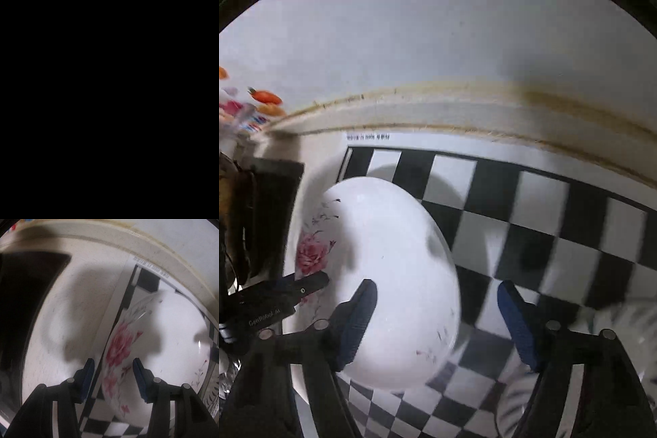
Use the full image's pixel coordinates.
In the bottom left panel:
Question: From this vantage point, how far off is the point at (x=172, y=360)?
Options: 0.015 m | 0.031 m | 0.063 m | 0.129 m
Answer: 0.129 m

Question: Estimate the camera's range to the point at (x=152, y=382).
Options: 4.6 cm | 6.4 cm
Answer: 6.4 cm

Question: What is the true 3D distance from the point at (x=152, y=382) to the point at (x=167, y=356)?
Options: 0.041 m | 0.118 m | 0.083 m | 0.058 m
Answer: 0.083 m

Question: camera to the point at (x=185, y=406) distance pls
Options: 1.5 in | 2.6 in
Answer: 1.5 in

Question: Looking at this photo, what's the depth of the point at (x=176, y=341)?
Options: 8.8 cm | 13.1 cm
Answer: 13.1 cm

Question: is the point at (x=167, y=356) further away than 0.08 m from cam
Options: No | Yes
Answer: Yes

